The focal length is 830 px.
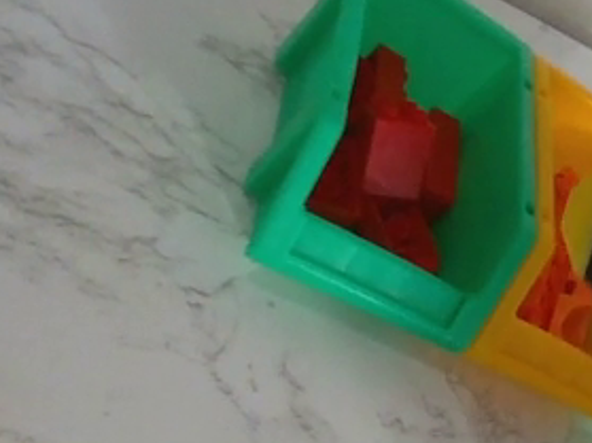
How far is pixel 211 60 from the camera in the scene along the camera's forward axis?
0.445 m

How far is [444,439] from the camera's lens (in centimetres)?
40.1

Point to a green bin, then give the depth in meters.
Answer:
(306, 217), 0.359 meters

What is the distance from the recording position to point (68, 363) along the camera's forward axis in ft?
1.046

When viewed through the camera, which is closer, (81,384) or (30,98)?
(81,384)

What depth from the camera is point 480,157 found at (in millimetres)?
450

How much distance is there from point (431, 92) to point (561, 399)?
7.59 inches

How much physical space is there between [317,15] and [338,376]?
0.592 ft

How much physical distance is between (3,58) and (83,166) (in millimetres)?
58

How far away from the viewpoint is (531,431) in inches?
17.25

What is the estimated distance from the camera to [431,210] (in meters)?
0.444

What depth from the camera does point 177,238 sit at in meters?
0.376

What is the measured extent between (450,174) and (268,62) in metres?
0.117

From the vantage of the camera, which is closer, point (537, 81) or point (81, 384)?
point (81, 384)

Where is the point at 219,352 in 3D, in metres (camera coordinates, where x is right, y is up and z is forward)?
(-0.033, -0.057, 0.358)

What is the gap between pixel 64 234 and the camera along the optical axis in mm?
347

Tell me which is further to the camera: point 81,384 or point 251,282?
point 251,282

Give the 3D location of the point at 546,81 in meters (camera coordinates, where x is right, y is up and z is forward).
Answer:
(0.139, 0.077, 0.463)
